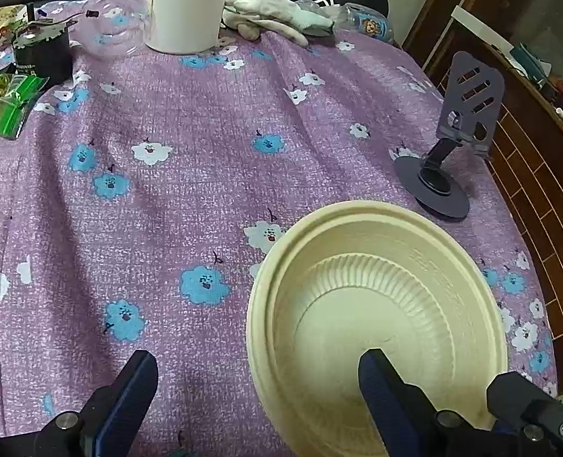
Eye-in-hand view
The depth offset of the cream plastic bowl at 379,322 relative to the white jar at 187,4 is -7 centimetres.
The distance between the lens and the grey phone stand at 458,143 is 25 centimetres.
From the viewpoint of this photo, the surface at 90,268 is 15 centimetres away.
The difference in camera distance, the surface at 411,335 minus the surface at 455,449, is 13 centimetres.
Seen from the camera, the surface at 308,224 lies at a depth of 15 centimetres.
